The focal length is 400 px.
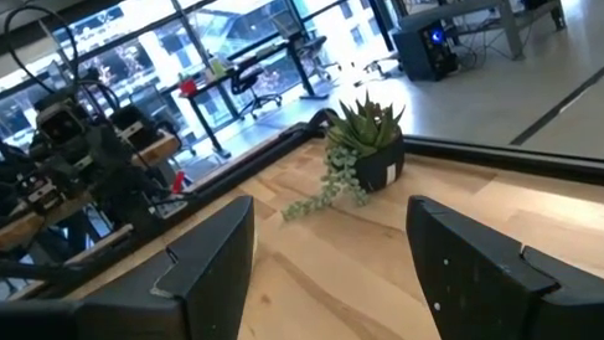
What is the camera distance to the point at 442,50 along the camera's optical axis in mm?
3331

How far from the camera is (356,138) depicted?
481 millimetres

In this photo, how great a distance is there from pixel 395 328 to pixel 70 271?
0.584 m

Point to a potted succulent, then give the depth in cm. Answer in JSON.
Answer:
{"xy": [364, 145], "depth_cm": 47.6}

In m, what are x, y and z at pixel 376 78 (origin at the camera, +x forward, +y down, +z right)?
(4.262, -0.973, 0.791)

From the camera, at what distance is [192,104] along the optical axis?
14.327ft

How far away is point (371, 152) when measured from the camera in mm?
477

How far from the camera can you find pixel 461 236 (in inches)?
3.15

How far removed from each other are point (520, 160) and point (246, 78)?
4405mm

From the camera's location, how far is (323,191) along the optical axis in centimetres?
54.1

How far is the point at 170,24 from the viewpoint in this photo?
4321mm

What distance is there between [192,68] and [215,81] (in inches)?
14.62

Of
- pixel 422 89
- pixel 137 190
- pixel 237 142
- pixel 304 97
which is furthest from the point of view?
pixel 304 97

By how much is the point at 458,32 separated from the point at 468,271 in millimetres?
3771

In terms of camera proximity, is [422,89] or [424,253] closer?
[424,253]

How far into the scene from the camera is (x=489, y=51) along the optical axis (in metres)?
3.409

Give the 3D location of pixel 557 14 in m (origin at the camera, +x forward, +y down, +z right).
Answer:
(3.118, -1.233, 2.025)

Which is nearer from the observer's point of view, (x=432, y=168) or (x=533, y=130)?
(x=432, y=168)
